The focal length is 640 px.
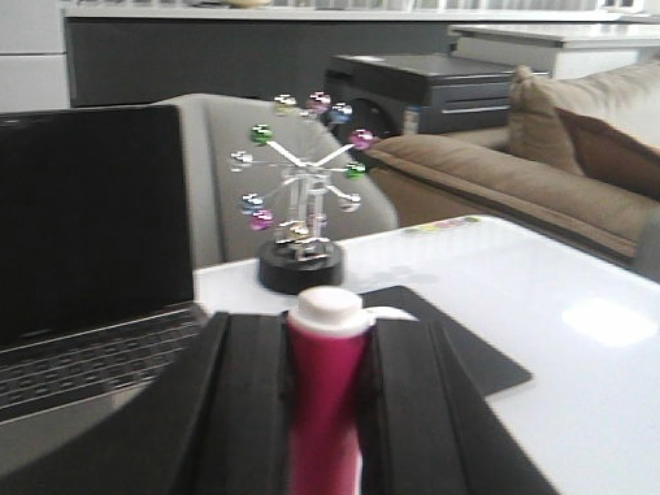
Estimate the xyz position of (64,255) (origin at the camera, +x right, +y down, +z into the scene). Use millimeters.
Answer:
(-247, 7, 596)

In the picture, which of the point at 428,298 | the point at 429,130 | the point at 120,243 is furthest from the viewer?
the point at 429,130

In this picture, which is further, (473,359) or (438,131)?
(438,131)

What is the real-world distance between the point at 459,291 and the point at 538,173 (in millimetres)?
782

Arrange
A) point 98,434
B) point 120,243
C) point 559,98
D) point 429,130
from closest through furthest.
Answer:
point 98,434, point 120,243, point 559,98, point 429,130

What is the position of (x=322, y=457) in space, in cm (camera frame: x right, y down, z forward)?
(-0.1, 3.7, 11.5)

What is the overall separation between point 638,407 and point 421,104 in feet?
4.791

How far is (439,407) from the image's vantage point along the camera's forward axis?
8.9cm

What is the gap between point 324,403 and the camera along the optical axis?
110mm

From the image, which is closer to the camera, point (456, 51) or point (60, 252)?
point (60, 252)

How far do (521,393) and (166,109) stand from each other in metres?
0.422

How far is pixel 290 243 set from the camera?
739mm

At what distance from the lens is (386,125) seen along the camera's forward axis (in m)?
2.058

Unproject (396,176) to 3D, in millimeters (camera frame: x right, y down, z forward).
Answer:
(183, -195, 1729)

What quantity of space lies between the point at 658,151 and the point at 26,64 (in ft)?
8.411

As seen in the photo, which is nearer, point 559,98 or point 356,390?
point 356,390

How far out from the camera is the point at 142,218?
0.626 metres

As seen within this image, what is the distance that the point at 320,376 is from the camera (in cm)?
10.9

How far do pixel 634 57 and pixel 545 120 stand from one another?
0.863 metres

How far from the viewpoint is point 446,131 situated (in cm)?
194.0

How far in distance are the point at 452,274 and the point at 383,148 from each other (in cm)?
104.1

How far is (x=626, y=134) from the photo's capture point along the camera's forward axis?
4.292 ft

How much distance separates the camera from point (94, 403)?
1.674 ft
